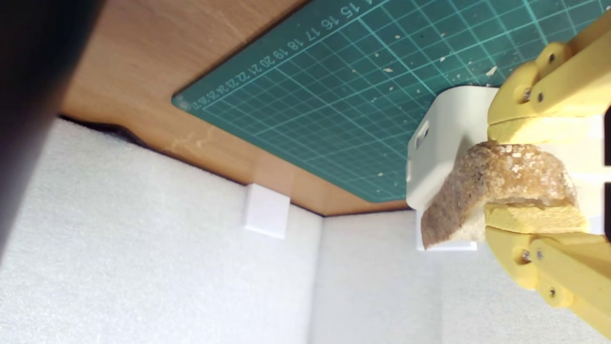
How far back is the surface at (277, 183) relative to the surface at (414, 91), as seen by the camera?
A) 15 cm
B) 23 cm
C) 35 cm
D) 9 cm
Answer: B
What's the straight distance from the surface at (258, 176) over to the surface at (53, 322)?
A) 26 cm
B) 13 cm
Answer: A
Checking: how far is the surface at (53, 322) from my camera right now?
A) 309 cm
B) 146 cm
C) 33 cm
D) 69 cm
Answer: C
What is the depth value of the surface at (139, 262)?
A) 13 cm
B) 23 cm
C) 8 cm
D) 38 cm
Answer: D
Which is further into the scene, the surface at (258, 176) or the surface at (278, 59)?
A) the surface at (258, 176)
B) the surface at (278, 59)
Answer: A
